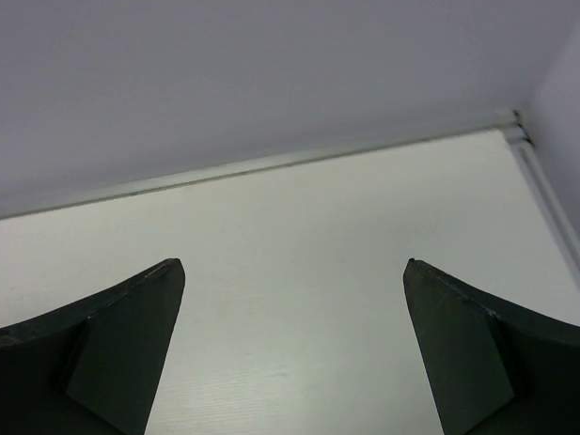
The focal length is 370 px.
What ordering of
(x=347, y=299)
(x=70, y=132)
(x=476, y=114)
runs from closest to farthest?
(x=347, y=299) < (x=70, y=132) < (x=476, y=114)

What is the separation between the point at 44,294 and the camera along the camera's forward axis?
1.765 feet

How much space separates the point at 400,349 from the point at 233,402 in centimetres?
20.9

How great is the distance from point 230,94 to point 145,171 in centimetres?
22.3

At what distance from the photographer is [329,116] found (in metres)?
0.537

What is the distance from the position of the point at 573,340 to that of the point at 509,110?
0.607m

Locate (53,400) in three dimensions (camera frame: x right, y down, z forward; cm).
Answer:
(-4.6, 3.6, 7.2)

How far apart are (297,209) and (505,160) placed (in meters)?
0.313

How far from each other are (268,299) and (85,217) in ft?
1.100

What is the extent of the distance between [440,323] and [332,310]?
1.216 ft

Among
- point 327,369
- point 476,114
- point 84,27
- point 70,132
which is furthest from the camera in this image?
point 476,114

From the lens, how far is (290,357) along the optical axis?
1.485ft

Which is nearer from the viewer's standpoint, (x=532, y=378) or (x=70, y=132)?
(x=532, y=378)

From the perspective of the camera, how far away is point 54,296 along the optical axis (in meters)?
0.534

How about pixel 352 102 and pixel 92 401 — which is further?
pixel 352 102

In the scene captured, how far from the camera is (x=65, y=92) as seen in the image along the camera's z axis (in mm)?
446

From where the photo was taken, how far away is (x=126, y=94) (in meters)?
0.459

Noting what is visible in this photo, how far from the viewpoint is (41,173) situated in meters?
0.585

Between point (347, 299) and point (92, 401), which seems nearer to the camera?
point (92, 401)

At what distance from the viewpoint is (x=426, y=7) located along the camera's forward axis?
397 millimetres

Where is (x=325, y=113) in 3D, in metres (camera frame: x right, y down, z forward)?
(0.051, -0.150, 0.530)

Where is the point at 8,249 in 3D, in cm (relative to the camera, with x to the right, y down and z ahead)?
(-44.7, 5.1, 58.3)

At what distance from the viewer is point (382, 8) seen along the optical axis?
0.394 meters
